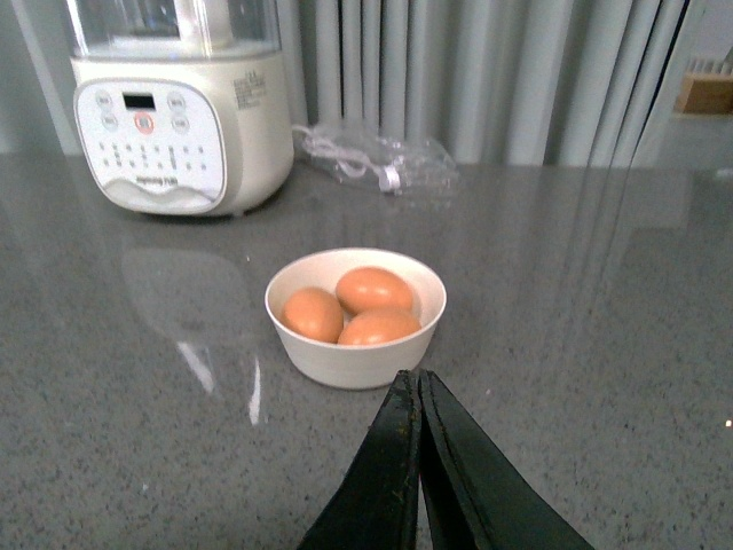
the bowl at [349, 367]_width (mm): 109
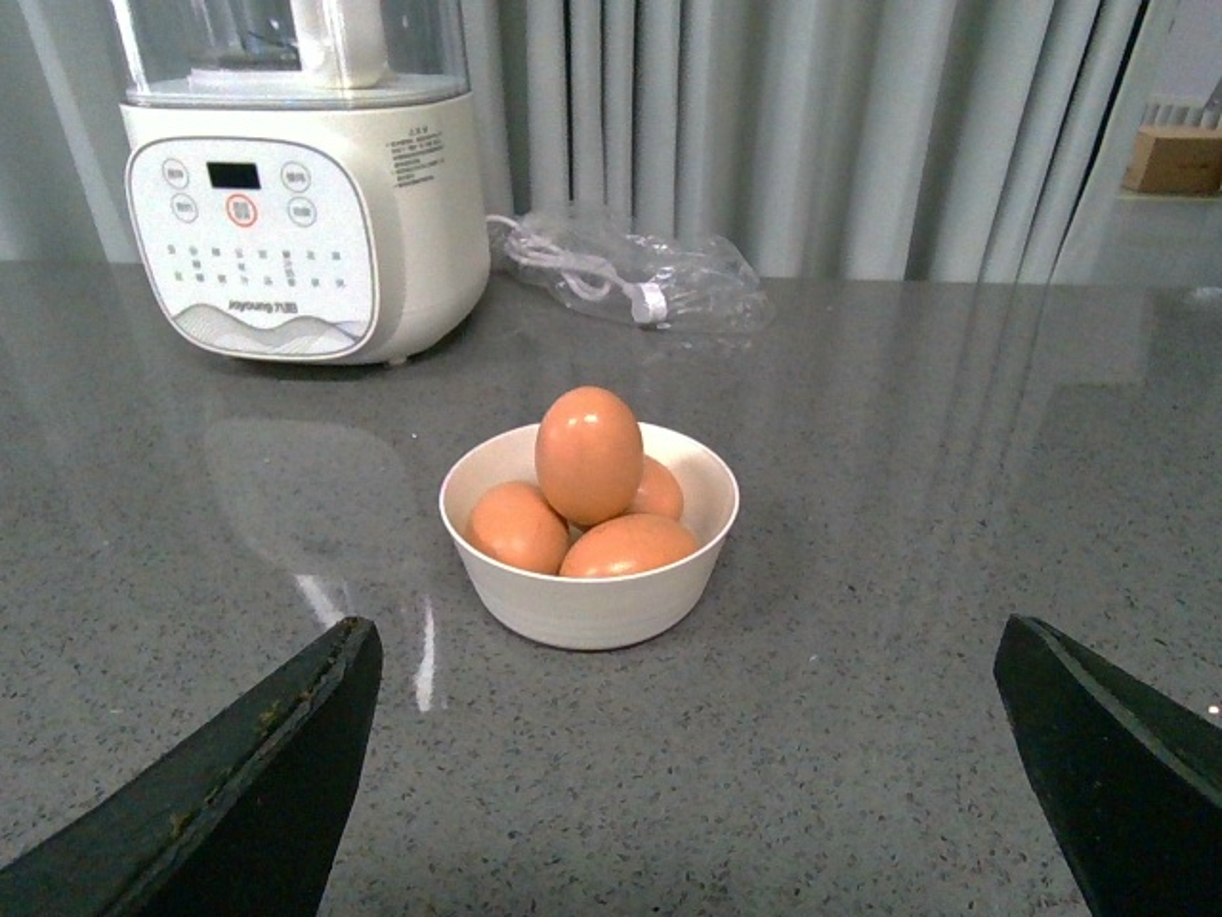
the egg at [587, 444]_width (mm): 41
